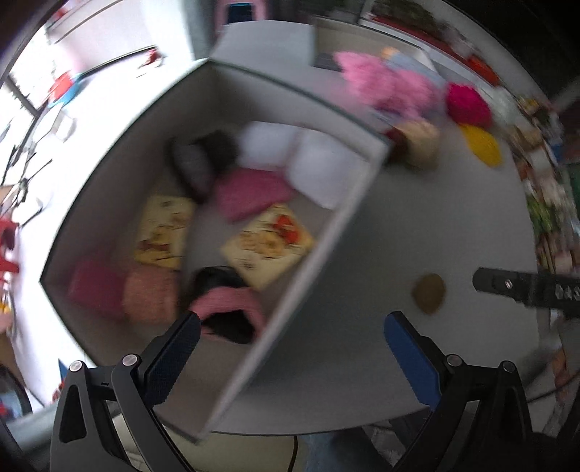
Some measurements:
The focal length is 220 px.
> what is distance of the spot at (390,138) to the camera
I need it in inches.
~9.2 inches
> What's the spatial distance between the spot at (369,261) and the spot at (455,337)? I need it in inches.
~7.1 inches
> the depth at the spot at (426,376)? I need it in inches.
~2.4 inches
